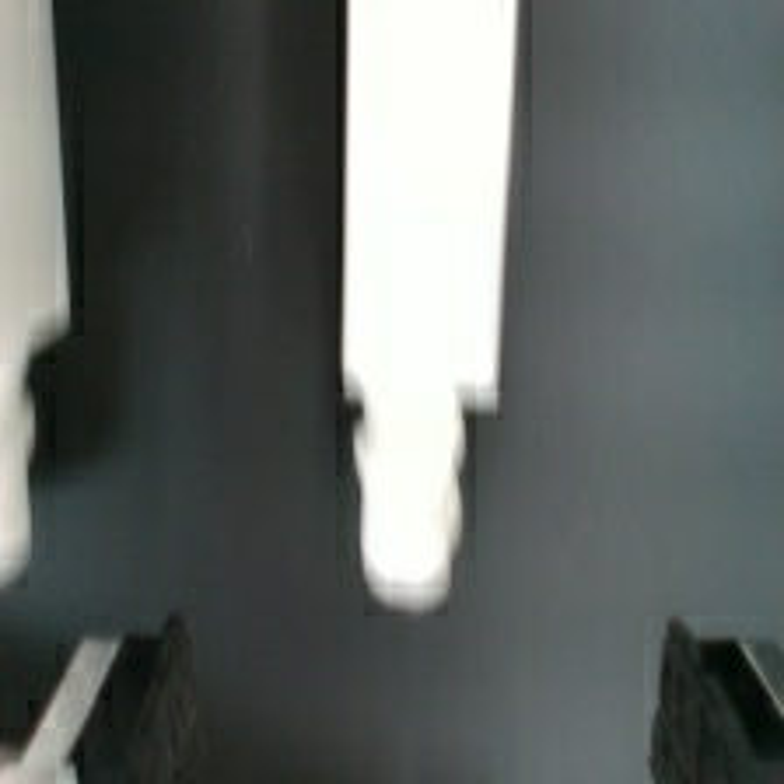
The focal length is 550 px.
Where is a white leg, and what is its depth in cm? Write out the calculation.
Pixel: (428, 246)
Endpoints: (345, 303), (499, 307)
Span in the image = sqrt((499 - 345)^2 + (307 - 303)^2) = 154 px
True span ≈ 3.0 cm
Depth = focal length * true span / span in the image = 550 * 3.0 / 154 = 10.7 cm
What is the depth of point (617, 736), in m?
0.16
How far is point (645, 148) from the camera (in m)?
0.14
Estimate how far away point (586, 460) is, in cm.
14.5
